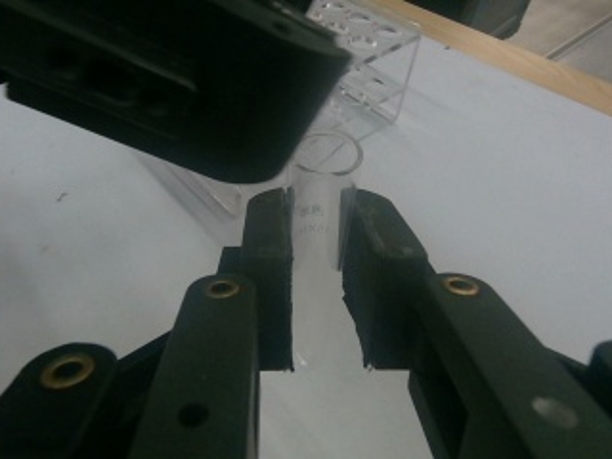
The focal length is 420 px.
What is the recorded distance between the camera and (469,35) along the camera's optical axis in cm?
47.5

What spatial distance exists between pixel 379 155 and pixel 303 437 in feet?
0.634

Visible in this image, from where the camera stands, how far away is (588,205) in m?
0.280

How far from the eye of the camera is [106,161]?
27.5 cm

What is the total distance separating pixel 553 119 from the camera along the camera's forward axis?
0.340 metres

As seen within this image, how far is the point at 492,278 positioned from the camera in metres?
0.237

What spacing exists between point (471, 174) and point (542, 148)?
0.069 m

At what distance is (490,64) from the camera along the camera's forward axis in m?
0.434

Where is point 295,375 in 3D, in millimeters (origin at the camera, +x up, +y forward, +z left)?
(-68, 194, 5)

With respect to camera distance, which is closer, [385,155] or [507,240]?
[507,240]

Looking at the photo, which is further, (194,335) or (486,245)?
(486,245)

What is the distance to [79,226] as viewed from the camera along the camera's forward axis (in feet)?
0.784

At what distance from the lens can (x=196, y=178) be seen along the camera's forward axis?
0.881ft

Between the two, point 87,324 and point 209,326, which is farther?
point 87,324

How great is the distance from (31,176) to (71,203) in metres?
0.041

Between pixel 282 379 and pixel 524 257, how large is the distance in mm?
159

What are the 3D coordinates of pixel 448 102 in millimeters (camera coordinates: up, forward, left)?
(105, 348, -117)

